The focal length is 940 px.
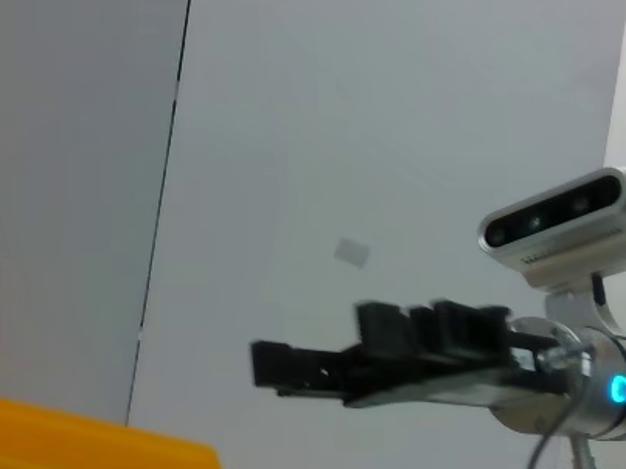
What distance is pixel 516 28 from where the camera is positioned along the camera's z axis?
2.885 ft

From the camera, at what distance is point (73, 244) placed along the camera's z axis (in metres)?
0.789

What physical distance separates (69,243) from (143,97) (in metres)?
0.177

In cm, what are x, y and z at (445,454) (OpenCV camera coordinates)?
(11.8, 19.8, 85.4)

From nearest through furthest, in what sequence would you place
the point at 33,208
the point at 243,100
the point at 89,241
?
1. the point at 33,208
2. the point at 89,241
3. the point at 243,100

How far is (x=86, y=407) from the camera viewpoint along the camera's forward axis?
2.767ft

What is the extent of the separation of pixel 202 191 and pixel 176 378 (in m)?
0.186

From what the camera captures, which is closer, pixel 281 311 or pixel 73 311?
pixel 73 311

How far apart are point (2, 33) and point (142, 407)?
40.7 cm

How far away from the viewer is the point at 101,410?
875 mm

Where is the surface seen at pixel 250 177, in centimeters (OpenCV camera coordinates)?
(-6.0, -5.5, 91.9)

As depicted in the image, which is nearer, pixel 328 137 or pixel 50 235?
pixel 50 235

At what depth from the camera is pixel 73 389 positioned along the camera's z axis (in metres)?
0.820

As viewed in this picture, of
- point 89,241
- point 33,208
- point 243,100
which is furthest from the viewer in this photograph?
point 243,100

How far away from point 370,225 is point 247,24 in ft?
0.772

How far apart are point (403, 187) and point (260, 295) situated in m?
0.169

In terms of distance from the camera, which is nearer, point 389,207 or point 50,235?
point 50,235

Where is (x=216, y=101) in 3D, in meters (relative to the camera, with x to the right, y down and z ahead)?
(-0.095, -0.131, 0.935)

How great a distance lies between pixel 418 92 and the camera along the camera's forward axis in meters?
0.891

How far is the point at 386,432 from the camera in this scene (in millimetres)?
867

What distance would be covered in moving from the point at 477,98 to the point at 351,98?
0.377ft

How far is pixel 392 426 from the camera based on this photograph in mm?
866

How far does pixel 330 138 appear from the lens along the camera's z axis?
0.905 metres
